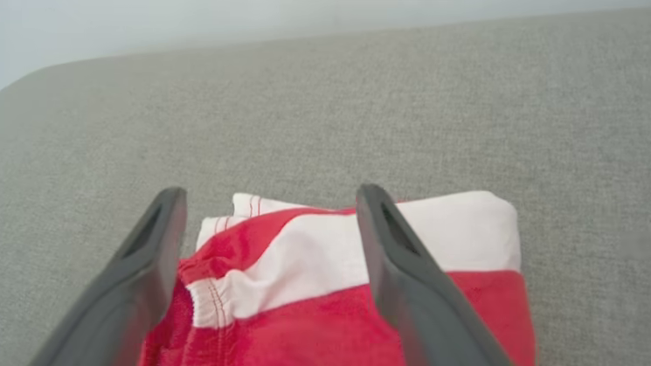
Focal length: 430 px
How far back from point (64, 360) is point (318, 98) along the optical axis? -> 10.0 inches
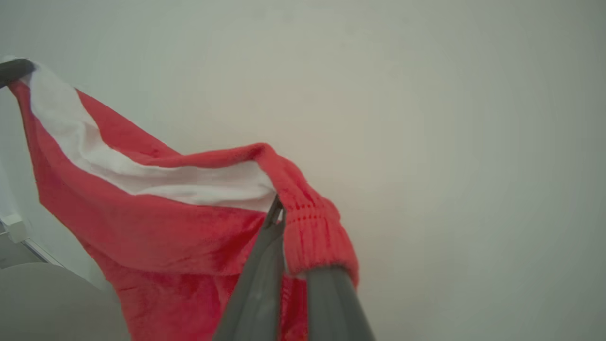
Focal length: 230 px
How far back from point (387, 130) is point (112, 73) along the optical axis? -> 7.3 inches
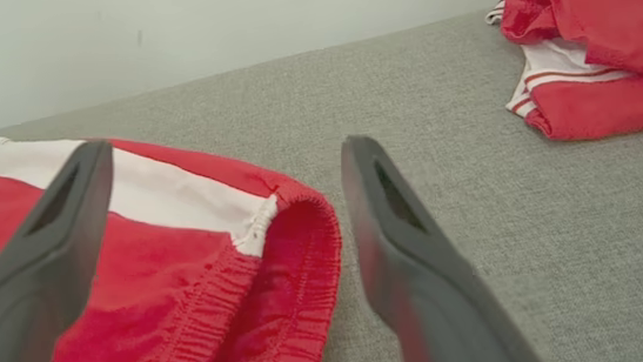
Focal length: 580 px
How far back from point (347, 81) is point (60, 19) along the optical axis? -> 6.9 inches
